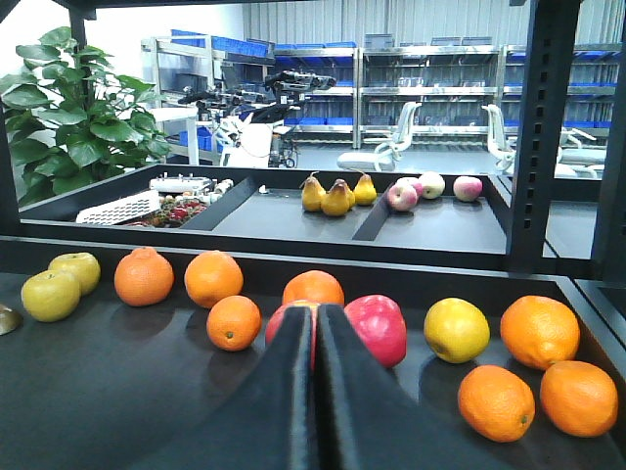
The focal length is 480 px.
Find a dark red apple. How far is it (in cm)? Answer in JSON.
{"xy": [375, 315], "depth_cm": 58.8}
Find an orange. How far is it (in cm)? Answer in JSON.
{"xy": [540, 332], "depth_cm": 59.5}
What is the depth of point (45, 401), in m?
0.568
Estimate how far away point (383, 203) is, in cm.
131.4
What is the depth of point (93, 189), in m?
1.363
